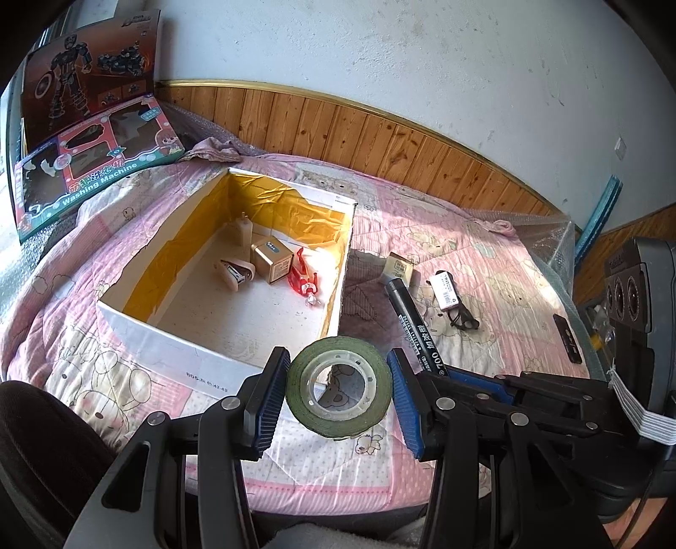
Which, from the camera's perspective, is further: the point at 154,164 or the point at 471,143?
the point at 471,143

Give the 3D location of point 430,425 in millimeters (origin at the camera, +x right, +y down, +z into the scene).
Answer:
(30, 45, 71)

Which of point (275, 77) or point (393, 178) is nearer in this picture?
point (275, 77)

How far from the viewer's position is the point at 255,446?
6.6cm

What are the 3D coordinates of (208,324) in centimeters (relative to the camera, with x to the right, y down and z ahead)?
(-17.4, 5.2, 31.6)

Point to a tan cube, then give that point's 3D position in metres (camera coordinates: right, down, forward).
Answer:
[273, 264], at (-0.093, -0.031, 0.365)

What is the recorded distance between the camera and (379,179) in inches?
30.40

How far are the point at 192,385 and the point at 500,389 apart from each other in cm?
29.5

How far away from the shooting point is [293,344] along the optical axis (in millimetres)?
337

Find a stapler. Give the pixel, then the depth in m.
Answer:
(237, 273), 0.364 m

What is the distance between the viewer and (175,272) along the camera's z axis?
0.31 m

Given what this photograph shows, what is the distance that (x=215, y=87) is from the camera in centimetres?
53.9

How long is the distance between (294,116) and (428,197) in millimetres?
506

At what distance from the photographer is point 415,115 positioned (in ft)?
2.05

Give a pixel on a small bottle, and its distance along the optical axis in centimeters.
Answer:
[244, 228], 40.8 centimeters

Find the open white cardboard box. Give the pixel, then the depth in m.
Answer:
(169, 338), 0.168 m

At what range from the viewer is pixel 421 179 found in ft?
2.54

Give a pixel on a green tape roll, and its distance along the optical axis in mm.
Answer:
(338,428), 99 mm

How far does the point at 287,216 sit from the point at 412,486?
0.45 meters

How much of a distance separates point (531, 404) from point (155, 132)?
827 millimetres

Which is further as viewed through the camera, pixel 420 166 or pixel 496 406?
pixel 420 166

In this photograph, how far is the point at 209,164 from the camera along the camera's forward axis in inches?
23.28
